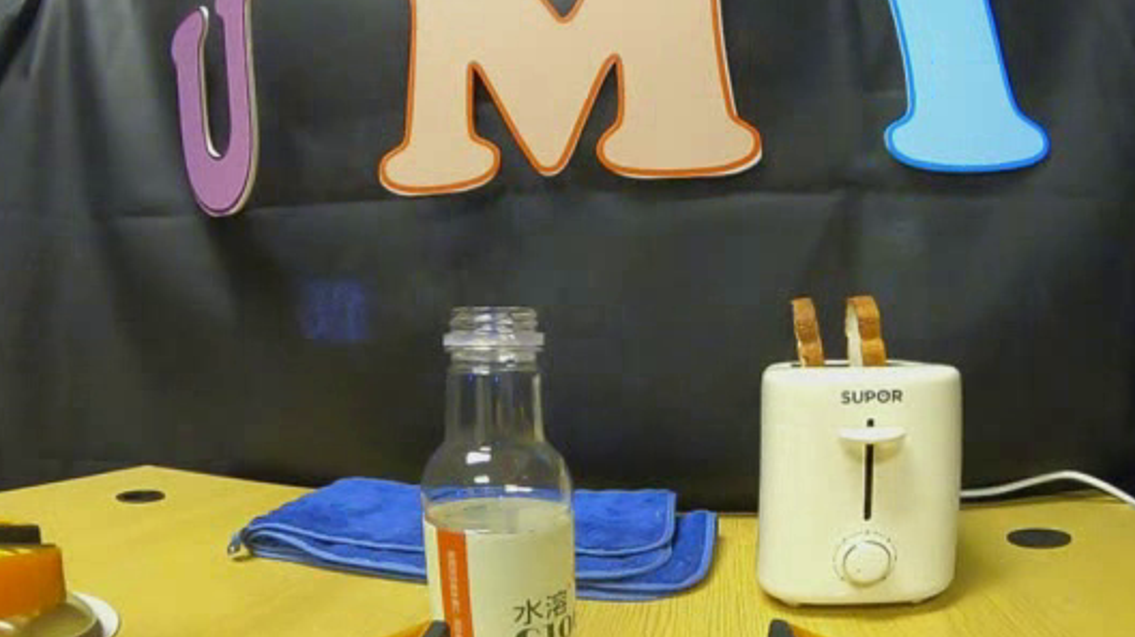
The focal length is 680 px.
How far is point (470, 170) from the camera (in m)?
0.65
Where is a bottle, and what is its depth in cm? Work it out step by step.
Pixel: (494, 479)
Edge pixels: (424, 523), (572, 516)
Size in the image = √((572 - 424)² + (523 - 516)²) = 148 px
True size ≈ 5.7 cm
Distance from the camera = focal length · true size / size in the image = 680 · 5.7 / 148 = 26.2 cm
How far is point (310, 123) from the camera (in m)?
0.67
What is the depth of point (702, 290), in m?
0.62
